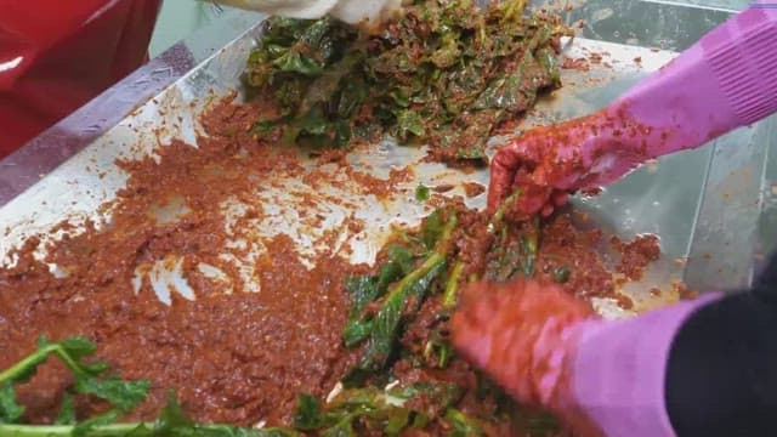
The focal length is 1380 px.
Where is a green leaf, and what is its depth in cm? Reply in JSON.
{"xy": [114, 391], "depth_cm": 133.9}
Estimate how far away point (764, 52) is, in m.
1.502
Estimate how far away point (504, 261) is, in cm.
160.1
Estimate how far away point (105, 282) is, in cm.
154.8
